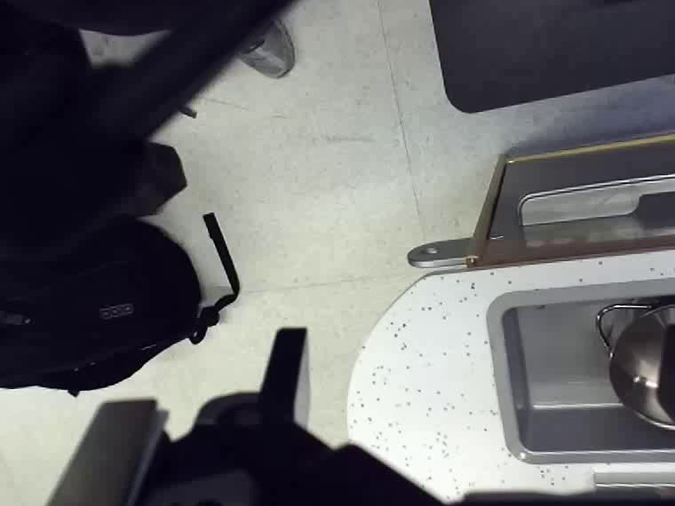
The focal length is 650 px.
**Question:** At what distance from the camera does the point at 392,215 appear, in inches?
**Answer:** 56.3 in.

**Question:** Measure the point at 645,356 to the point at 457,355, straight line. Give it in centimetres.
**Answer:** That's roughly 18.1 cm.

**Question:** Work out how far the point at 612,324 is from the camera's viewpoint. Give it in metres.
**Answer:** The camera is 0.625 m from the point at 612,324.

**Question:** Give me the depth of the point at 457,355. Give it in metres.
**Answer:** 0.669 m from the camera.

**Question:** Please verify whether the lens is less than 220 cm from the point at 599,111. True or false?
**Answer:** true

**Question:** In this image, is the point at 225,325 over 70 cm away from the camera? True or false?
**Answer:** true

